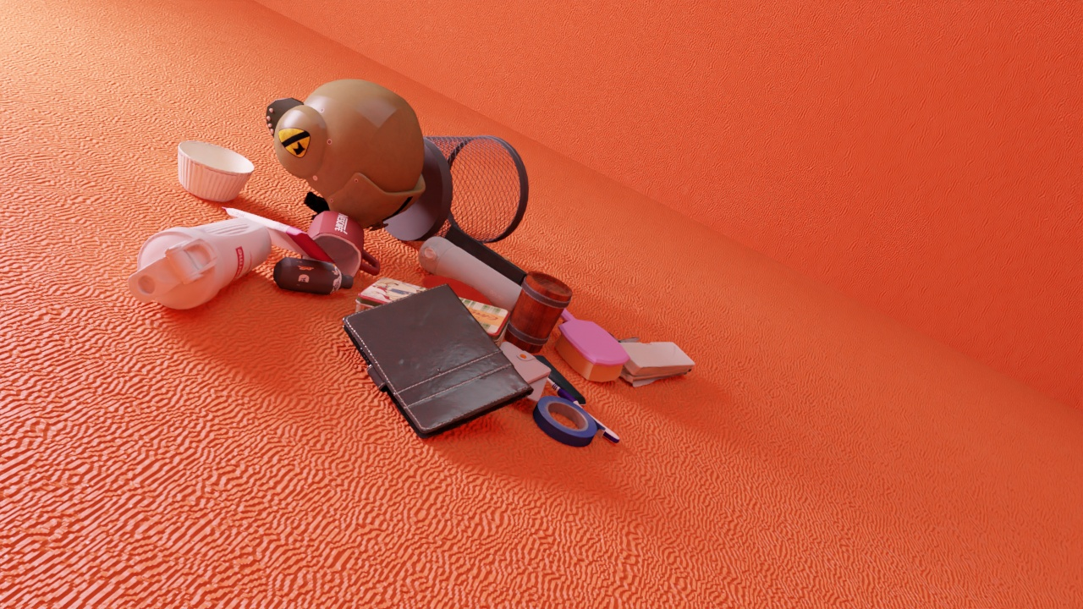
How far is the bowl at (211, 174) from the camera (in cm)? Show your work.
Edge pixels: (177, 169), (254, 169)
Physical span across the line of sight ≈ 12.3 cm
Span in pixels = 254 - 177 = 77 px
Focal length ≈ 780 px
Distance = focal length * physical span / span in pixels = 780 * 12.3 / 77 = 124.6 cm
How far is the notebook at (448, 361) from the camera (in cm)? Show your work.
Edge pixels: (344, 319), (531, 391)
Physical span across the line of sight ≈ 25.1 cm
Span in pixels = sqrt((531 - 344)^2 + (391 - 319)^2) = 200 px
Distance = focal length * physical span / span in pixels = 780 * 25.1 / 200 = 97.9 cm
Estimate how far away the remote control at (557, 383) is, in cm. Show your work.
Edge pixels: (535, 355), (583, 405)
Physical span across the line of sight ≈ 10.5 cm
Span in pixels = sqrt((583 - 535)^2 + (405 - 355)^2) = 69 px
Distance = focal length * physical span / span in pixels = 780 * 10.5 / 69 = 118.7 cm
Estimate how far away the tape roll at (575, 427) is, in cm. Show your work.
Edge pixels: (535, 405), (593, 438)
Physical span across the line of sight ≈ 9.1 cm
Span in pixels = sqrt((593 - 535)^2 + (438 - 405)^2) = 67 px
Distance = focal length * physical span / span in pixels = 780 * 9.1 / 67 = 105.9 cm
